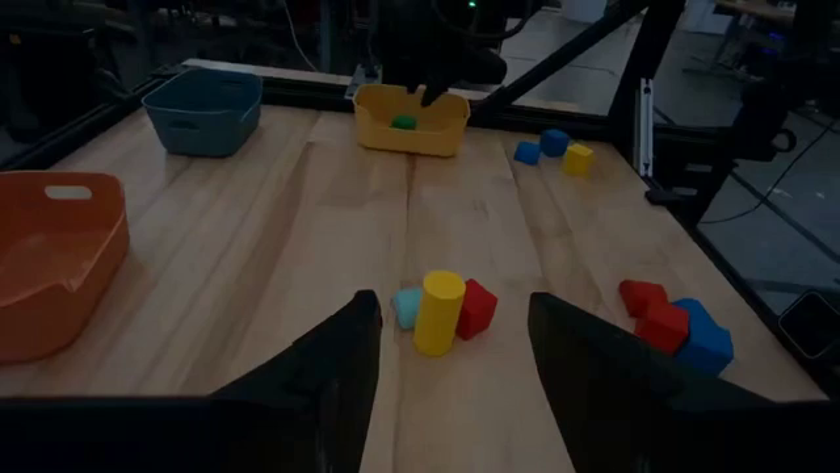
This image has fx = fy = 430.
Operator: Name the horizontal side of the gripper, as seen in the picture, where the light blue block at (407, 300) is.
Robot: Left.
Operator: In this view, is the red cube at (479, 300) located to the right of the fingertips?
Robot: Yes.
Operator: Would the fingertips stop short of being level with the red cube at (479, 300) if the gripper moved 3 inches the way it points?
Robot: Yes.
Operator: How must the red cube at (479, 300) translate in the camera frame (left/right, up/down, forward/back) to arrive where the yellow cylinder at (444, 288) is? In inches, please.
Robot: Left by 1.1 inches / up by 0.5 inches / back by 1.4 inches.
